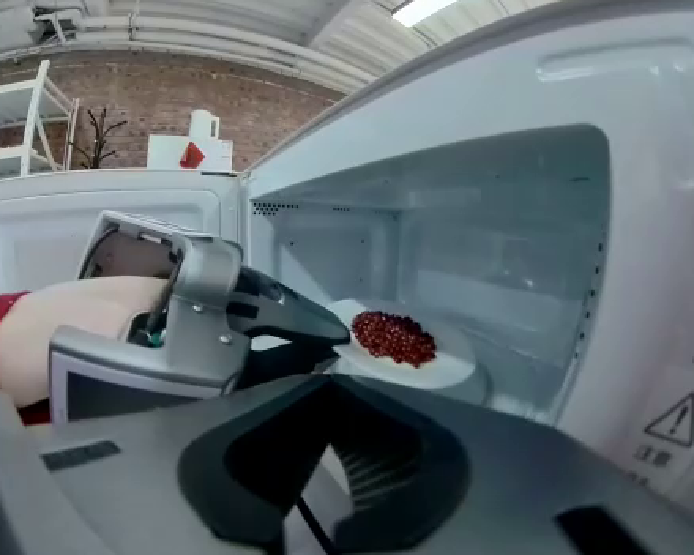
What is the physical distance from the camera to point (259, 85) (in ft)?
5.352

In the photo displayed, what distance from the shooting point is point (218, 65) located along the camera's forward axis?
4.547ft

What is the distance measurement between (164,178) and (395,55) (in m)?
2.777

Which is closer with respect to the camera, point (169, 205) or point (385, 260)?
point (169, 205)

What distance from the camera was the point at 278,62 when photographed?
1.512m

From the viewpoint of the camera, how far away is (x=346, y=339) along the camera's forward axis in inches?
6.57

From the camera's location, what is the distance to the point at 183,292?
83 mm

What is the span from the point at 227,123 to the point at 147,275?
7.020 feet

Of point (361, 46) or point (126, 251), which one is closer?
point (126, 251)

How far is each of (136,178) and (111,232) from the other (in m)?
0.105

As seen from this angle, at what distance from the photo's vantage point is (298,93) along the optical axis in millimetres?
1842

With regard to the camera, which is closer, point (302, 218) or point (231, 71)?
point (302, 218)

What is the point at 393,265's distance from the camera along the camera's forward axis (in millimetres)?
386

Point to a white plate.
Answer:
(440,368)

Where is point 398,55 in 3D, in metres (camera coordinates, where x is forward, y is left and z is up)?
(1.794, -0.566, 2.220)

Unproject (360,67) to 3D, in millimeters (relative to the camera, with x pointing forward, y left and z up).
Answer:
(2010, -186, 2278)

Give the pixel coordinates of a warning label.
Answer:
(669,426)

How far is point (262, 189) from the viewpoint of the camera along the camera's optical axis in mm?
187
